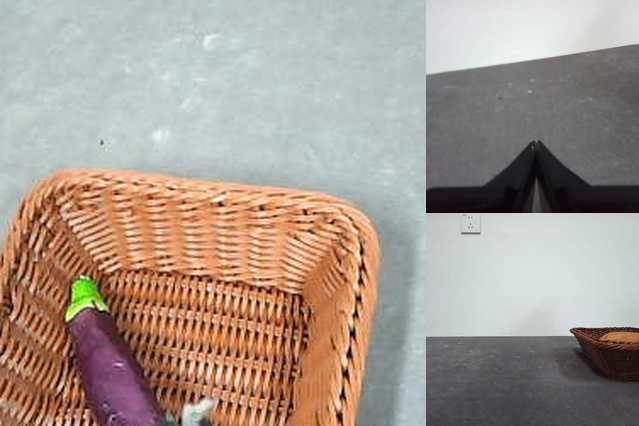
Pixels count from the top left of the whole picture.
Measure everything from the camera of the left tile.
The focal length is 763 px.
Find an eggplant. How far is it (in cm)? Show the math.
Position in the image: (109, 374)
Opposite edges: (82, 377), (129, 353)
Size in pixels = √((129 − 82)² + (377 − 353)²) = 53 px
Actual size ≈ 2.7 cm
Depth = focal length × actual size ÷ size in pixels = 763 × 2.7 ÷ 53 = 38.9 cm
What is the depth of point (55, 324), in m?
0.421
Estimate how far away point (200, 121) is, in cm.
50.5
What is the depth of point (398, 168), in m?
0.468
